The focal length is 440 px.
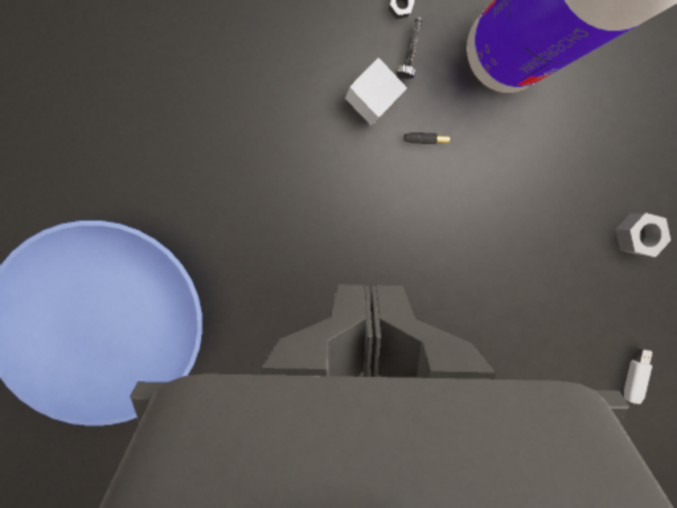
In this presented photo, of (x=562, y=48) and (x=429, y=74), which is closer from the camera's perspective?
(x=562, y=48)

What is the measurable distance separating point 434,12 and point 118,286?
1.054ft

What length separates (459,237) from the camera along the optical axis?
0.36m

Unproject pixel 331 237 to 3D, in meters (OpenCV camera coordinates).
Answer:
(-0.006, -0.013, 0.345)

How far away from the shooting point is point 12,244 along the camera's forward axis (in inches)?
12.62

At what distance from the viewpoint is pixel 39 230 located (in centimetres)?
32.2

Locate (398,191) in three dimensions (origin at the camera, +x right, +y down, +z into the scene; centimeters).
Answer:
(4.8, -5.0, 34.8)

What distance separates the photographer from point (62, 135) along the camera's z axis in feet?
1.04

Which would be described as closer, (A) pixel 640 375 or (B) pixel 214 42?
(B) pixel 214 42

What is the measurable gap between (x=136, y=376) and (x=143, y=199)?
13.4cm

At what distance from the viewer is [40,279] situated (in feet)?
1.03

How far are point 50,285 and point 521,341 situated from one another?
37.3cm

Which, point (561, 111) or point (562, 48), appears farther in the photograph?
point (561, 111)

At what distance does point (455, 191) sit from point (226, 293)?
200 millimetres

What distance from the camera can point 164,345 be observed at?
331 mm

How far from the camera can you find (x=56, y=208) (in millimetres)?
322

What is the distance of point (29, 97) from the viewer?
31.4 cm
